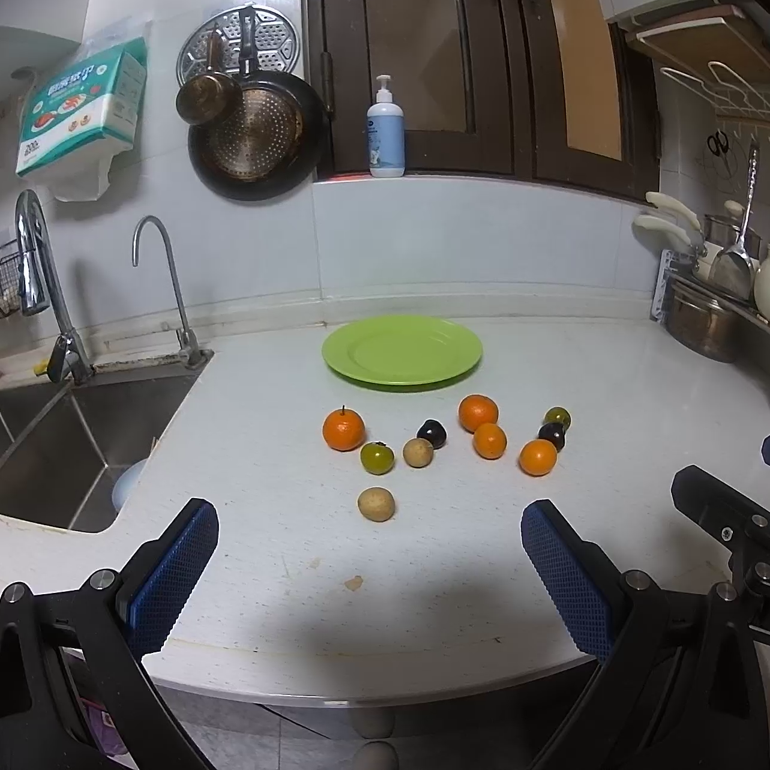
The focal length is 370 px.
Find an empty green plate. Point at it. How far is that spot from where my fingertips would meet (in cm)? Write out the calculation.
Where the fingertips would meet: pixel (369, 493), depth: about 13.1 cm
Empty green plate: pixel (401, 351), depth: about 51.6 cm
Ahead = object depth - fingertip depth = 51.6 - 13.1 = 38.5 cm
Right of the fingertips: about 4.5 cm
Down from the fingertips: about -9.9 cm
Distance = sqrt(ahead^2 + right^2 + down^2) = sqrt(38.5^2 + 4.5^2 + (-9.9)^2) = 40.0 cm
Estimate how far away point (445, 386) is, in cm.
44.1
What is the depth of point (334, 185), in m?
0.517
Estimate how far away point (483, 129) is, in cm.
51.8
